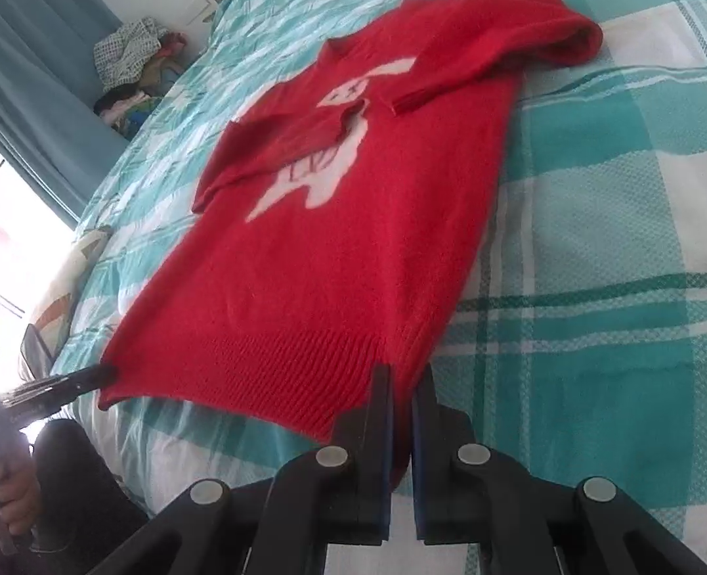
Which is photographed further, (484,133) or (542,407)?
(484,133)

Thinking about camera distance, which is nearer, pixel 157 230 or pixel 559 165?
pixel 559 165

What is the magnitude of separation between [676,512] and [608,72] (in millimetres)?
267

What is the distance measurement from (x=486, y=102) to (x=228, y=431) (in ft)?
0.92

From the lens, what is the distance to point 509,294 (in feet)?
0.59

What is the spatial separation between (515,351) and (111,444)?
0.40 meters

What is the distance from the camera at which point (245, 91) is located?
2.125 ft

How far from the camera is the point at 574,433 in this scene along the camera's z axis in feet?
0.45

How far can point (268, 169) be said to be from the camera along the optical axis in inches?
15.56

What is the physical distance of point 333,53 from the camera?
468 mm

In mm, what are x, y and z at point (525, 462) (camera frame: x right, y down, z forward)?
(70, 75, 147)

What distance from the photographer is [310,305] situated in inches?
8.93

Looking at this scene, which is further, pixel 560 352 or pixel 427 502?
pixel 560 352

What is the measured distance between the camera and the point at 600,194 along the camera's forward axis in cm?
17.1

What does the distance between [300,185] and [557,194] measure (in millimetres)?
215

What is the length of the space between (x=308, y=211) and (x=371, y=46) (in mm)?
263

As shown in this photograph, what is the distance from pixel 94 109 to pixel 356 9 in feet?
6.82

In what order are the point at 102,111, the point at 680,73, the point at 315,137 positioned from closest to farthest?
the point at 680,73 → the point at 315,137 → the point at 102,111

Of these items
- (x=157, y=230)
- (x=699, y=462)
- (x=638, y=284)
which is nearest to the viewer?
(x=699, y=462)

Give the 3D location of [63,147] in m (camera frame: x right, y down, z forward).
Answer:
(-1.534, -0.691, 1.609)

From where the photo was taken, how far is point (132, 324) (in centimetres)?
33.2

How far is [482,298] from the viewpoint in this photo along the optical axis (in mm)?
189

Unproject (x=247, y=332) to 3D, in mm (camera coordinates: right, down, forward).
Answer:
(-66, 28, 242)
